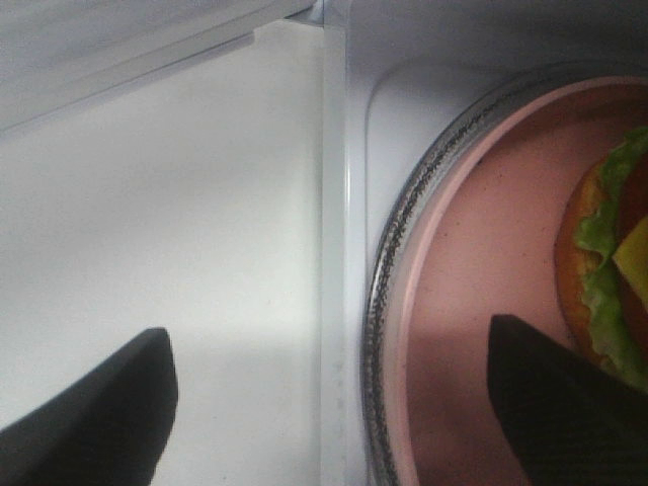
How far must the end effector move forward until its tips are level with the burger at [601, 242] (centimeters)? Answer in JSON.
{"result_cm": 4.7}
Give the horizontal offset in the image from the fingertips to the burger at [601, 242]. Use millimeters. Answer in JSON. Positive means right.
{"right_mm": 89}
